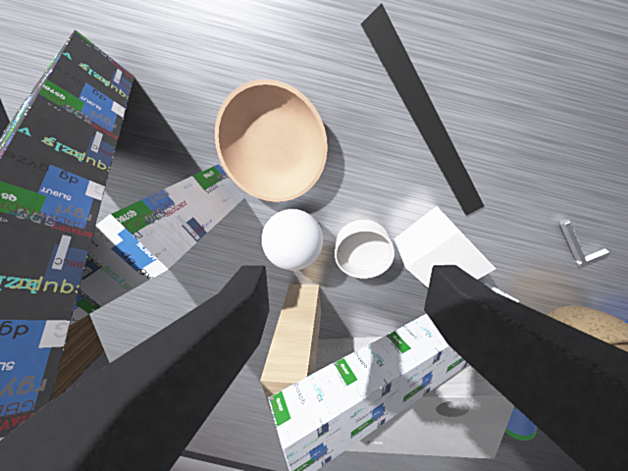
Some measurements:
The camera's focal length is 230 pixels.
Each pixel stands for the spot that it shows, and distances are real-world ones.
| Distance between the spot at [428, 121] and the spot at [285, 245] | 150 millimeters |
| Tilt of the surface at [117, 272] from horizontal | 0 degrees |
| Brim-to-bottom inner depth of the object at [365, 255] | 19 millimeters |
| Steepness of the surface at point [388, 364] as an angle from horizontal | 90 degrees |
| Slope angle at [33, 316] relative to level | 90 degrees |
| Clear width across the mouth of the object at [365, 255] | 54 millimeters |
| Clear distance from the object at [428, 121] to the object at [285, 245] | 111 millimeters |
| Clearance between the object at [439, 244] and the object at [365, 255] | 5 millimeters |
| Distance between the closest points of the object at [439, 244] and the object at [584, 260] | 74 millimeters |
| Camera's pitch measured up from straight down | 30 degrees |
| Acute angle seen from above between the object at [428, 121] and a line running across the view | 51 degrees |
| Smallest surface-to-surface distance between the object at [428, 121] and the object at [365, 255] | 67 millimeters |
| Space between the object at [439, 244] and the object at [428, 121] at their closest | 13 millimeters |
